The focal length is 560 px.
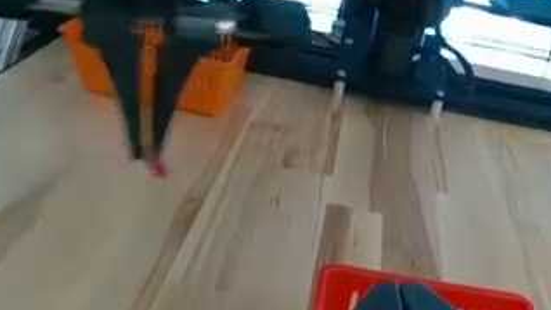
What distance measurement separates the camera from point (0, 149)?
44.4cm

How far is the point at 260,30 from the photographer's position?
1.138 ft

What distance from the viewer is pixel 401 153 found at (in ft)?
1.679

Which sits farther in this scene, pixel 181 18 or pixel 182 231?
pixel 182 231

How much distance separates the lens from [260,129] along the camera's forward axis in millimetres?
519

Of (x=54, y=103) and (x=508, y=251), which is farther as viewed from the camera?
(x=54, y=103)

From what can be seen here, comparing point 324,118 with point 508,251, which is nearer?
point 508,251

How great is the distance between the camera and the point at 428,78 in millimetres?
601

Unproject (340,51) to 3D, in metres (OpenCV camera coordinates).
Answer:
(0.074, -0.114, 0.628)

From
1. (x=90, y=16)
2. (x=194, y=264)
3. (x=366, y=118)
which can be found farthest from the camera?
(x=366, y=118)

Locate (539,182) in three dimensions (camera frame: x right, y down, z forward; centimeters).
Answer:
(24.4, 2.5, 49.3)

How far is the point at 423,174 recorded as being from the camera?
0.485m

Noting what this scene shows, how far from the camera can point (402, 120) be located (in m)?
0.573

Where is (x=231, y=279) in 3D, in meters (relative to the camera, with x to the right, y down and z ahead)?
(-0.026, 0.077, 0.348)

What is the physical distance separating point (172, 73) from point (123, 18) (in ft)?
0.120

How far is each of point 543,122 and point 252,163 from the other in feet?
1.121

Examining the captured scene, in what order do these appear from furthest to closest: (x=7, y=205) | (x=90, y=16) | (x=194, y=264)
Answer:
(x=7, y=205) > (x=194, y=264) > (x=90, y=16)

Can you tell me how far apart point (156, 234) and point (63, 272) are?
0.202 feet

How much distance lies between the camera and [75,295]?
1.068 feet

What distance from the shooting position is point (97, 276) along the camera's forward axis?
1.118 ft

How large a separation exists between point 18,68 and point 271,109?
0.775 ft

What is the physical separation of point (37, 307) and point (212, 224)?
12.1cm

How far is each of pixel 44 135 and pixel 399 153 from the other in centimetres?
29.6
